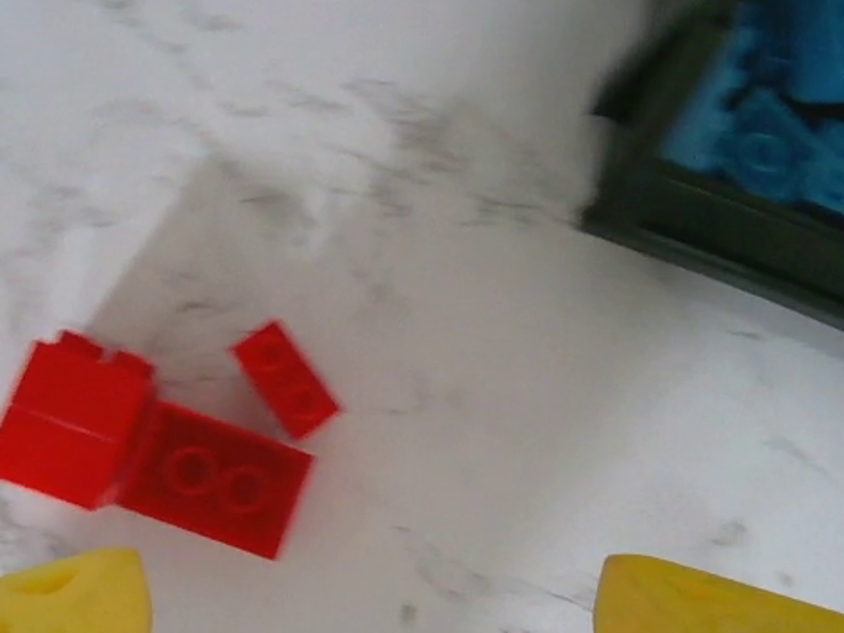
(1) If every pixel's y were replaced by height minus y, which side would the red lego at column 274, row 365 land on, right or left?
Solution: left
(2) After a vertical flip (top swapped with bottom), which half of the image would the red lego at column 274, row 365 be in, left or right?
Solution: left
